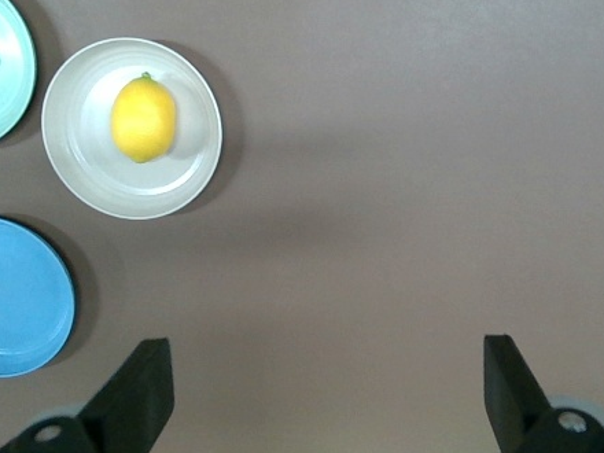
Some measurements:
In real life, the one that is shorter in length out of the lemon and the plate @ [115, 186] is the lemon.
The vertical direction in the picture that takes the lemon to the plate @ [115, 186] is down.
